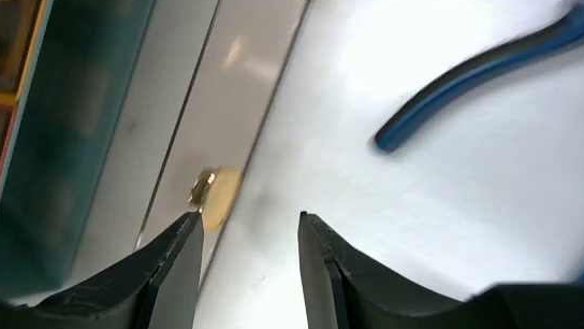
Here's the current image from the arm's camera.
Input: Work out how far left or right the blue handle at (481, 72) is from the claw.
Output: 4.1 inches right.
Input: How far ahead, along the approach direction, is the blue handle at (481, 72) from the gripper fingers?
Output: 2.8 inches.
